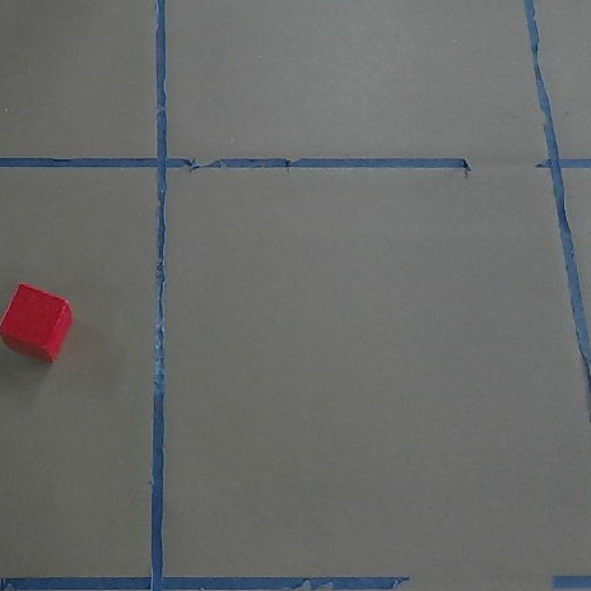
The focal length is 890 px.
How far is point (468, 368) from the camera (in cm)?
82.4
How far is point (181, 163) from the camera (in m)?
0.900
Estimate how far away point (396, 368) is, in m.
0.827
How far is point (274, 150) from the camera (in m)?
0.902
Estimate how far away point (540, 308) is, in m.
0.853
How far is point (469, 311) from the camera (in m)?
0.851
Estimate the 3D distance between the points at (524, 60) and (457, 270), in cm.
25.8
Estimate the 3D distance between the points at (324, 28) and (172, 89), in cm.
18.0
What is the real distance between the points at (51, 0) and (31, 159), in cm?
19.7
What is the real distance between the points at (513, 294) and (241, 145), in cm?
30.2
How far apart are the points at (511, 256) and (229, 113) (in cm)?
31.5
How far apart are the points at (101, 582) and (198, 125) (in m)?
0.450
